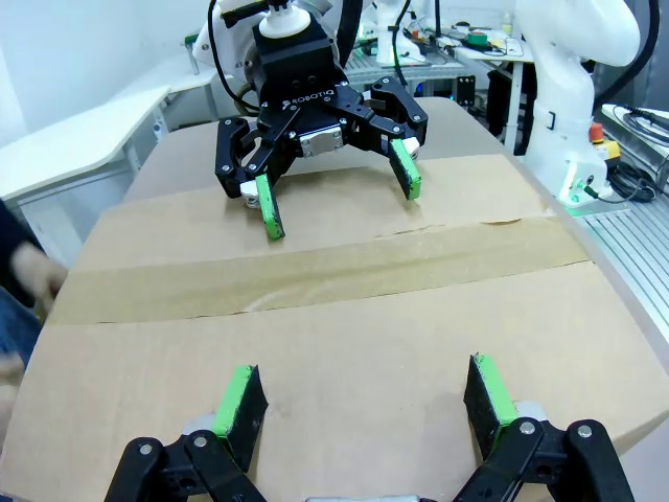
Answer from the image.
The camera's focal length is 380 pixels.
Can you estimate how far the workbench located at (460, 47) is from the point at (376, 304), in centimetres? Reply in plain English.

As the crow flies, the point at (376, 304) to the workbench located at (460, 47) is 174.0 centimetres.

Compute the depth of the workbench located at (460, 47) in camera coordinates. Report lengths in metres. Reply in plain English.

Measured from the camera, the workbench located at (460, 47) is 1.500 metres away.

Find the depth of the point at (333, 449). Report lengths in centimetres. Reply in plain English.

The range from the camera to the point at (333, 449) is 12.5 centimetres.

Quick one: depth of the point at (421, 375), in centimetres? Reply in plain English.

In this image, the depth of the point at (421, 375) is roughly 14.6 centimetres.

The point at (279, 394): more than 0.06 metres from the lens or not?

Yes

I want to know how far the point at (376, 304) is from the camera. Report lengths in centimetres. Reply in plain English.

The camera is separated from the point at (376, 304) by 17.8 centimetres.

